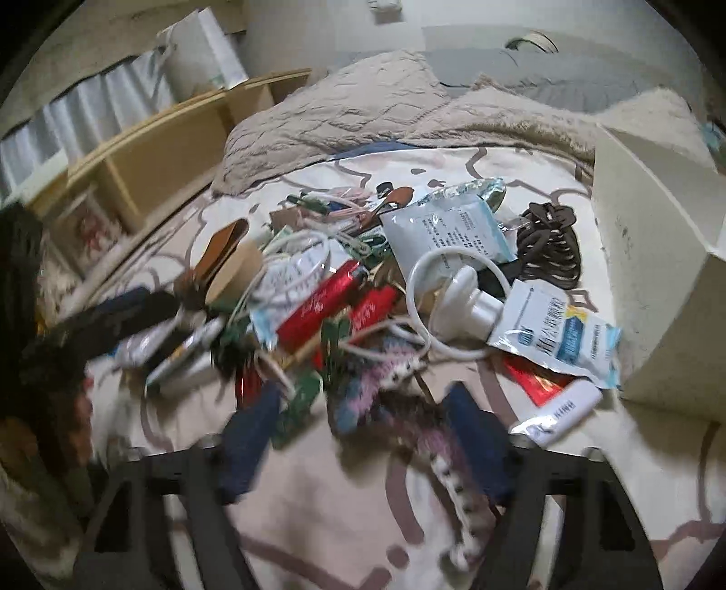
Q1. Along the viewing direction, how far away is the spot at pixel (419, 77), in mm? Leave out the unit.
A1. 558

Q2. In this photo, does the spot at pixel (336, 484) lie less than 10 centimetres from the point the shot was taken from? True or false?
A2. false

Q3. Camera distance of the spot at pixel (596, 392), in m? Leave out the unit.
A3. 0.115

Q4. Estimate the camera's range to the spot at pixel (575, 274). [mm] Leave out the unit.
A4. 186

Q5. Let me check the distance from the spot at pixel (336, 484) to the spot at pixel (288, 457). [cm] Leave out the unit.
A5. 3.6

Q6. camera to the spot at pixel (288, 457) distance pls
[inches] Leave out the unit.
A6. 6.0

